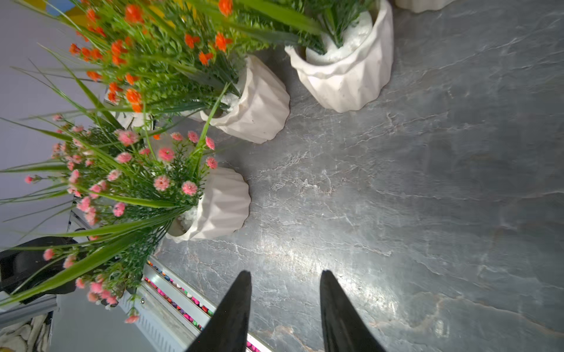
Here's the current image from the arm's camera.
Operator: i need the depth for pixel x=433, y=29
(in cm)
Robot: 19 centimetres.
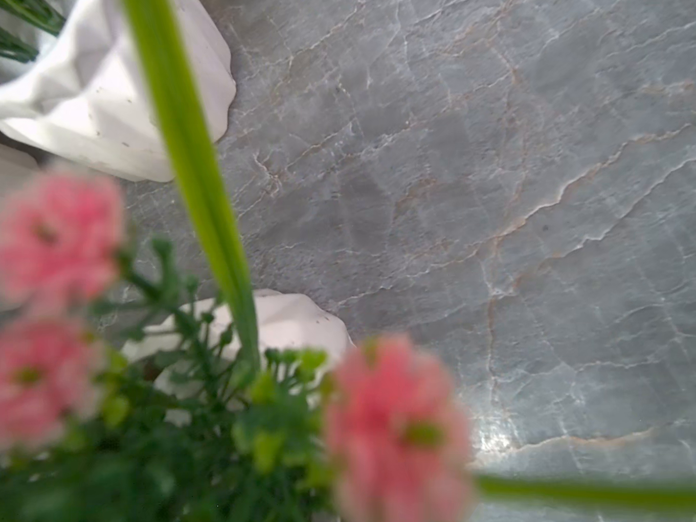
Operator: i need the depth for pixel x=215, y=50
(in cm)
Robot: 15 centimetres.
